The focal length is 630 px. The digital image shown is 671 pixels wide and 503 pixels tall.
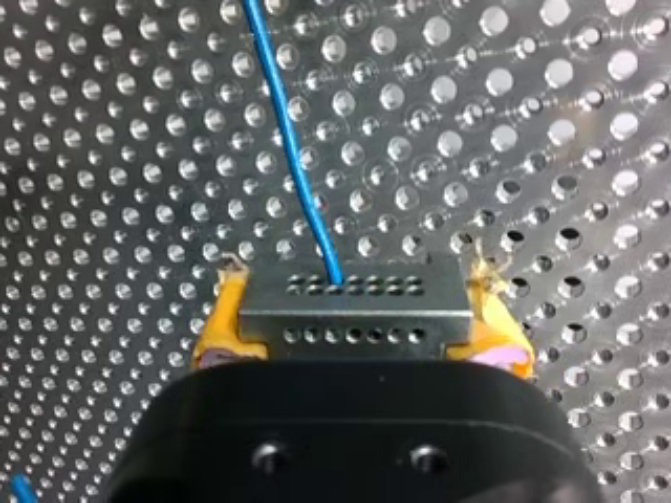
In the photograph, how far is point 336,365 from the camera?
0.287 feet

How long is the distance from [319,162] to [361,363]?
0.181 m

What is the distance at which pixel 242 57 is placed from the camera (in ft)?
0.842

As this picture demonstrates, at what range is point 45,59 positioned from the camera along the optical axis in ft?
0.963

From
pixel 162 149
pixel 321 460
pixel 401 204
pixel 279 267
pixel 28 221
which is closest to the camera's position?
pixel 321 460

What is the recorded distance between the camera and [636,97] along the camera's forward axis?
20.9 cm

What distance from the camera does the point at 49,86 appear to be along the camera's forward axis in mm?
298

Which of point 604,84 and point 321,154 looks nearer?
point 604,84

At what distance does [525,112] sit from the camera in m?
0.224

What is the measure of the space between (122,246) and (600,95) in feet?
0.755

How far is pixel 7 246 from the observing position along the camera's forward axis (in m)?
0.353

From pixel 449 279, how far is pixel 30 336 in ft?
1.063

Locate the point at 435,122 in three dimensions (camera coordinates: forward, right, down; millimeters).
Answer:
(237, 38, -49)

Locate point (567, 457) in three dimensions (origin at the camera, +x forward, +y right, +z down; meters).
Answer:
(0.075, 0.028, 0.025)

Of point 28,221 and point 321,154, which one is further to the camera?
point 28,221

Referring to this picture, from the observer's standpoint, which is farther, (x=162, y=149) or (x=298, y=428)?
(x=162, y=149)

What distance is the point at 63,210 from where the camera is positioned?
0.325 m

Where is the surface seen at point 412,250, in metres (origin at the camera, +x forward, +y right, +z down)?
(0.262, 0.032, 0.000)

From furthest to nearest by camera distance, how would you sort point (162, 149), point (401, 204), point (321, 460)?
point (162, 149) > point (401, 204) > point (321, 460)

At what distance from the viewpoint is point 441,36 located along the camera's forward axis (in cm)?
22.5

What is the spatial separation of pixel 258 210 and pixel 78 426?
21.1cm

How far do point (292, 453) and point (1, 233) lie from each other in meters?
0.329

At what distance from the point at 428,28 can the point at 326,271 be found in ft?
0.434
